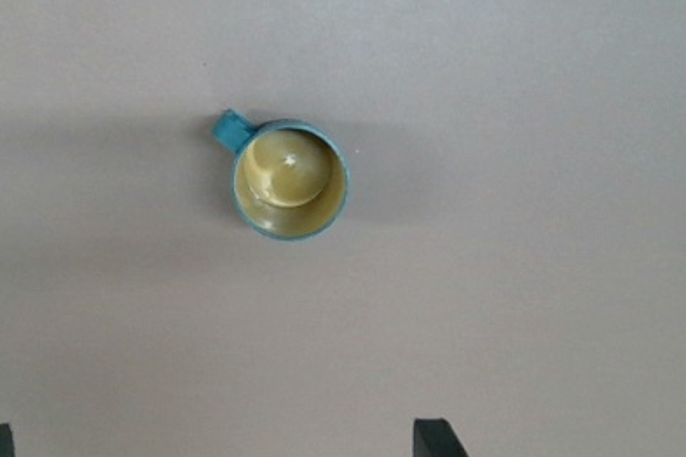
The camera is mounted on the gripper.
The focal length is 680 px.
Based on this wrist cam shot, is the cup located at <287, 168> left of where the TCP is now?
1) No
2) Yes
1
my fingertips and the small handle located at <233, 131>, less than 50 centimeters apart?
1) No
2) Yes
2
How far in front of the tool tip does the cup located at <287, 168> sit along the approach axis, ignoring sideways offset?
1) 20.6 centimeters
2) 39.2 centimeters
2
